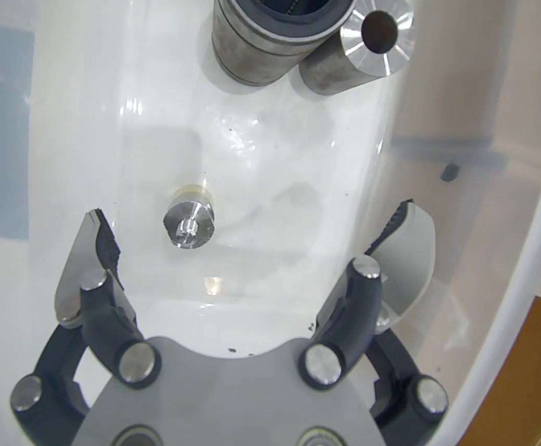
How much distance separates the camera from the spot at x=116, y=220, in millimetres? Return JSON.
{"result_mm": 152}
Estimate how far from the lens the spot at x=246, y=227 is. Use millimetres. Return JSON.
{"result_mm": 174}
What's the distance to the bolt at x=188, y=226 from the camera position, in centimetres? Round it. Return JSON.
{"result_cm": 11}
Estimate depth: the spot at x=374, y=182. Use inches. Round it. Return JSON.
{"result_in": 7}
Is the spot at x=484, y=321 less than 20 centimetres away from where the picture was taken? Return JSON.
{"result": true}
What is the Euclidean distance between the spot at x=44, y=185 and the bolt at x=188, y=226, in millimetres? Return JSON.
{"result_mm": 106}
